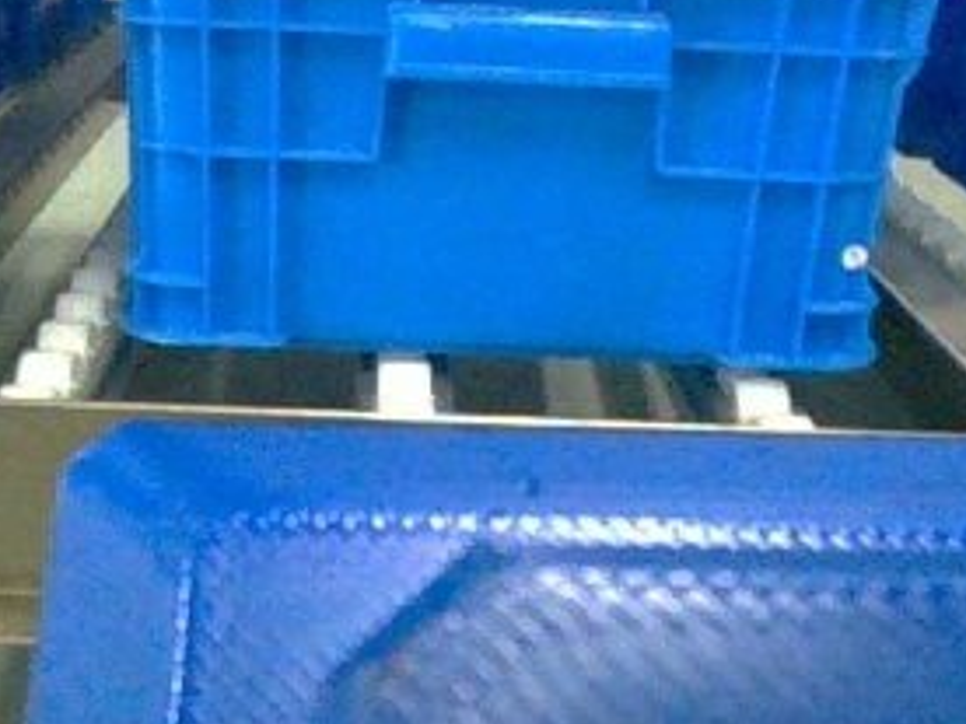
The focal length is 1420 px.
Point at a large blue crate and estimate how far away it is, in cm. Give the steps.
Pixel: (540, 120)
Edge pixels: (135, 107), (887, 136)
Apparent size = sqrt((887 - 135)**2 + (136 - 107)**2) = 753 px
True size ~ 28.6 cm
Depth = focal length * true size / apparent size = 1420 * 28.6 / 753 = 53.9 cm
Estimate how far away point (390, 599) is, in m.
0.07
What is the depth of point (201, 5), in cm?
51.1
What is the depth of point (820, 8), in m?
0.51
